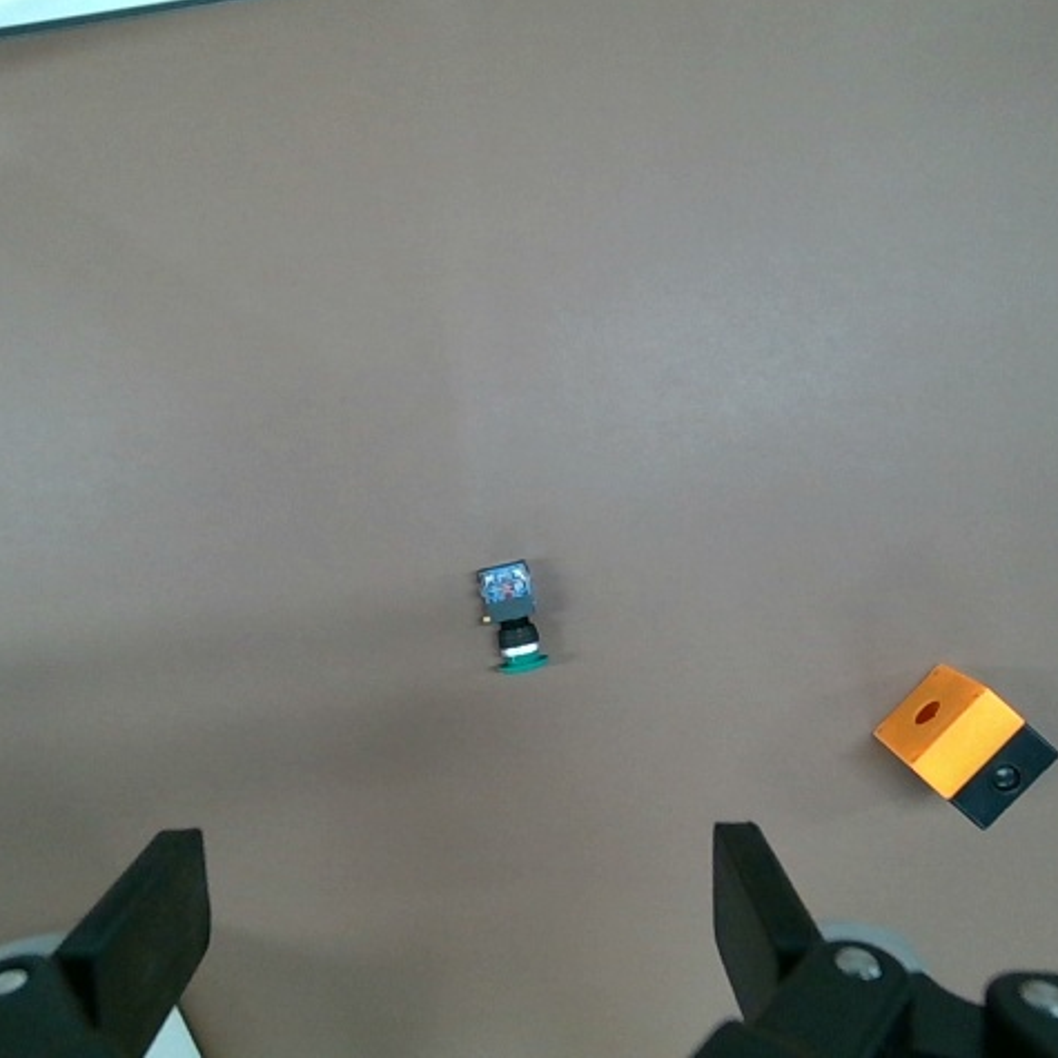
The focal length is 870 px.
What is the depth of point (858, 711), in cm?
63.2
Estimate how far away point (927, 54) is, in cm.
59.6
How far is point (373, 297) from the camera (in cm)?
63.4
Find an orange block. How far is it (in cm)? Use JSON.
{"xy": [949, 725], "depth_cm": 55.5}
